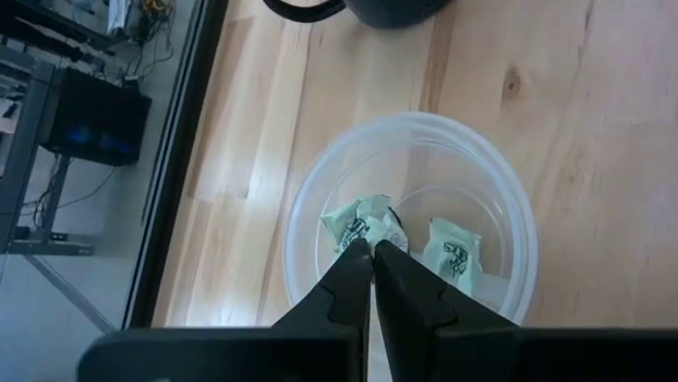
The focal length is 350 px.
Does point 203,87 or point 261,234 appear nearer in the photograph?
point 261,234

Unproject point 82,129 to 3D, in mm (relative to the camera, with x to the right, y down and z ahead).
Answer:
(-1443, -346, 1971)

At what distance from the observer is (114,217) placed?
7.306 feet

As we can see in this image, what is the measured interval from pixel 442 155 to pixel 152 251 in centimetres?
27.1

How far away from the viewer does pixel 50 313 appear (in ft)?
8.394

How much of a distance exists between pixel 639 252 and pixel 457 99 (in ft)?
0.340

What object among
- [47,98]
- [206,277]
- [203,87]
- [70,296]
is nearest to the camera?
[206,277]

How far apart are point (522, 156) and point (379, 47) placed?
0.114 meters

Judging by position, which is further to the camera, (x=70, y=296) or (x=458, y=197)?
(x=70, y=296)

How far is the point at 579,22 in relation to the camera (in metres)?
0.159

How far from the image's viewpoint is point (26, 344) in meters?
2.724

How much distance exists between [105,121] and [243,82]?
2190 mm

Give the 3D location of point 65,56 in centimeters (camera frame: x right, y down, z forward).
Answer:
(-208.2, -102.7, 267.4)

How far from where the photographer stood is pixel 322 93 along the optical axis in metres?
0.248

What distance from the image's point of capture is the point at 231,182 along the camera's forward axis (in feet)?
0.951

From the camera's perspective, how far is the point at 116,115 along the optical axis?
2097 mm

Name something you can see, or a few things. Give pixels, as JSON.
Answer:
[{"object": "bin", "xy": [500, 201]}]

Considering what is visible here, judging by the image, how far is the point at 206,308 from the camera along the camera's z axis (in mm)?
278
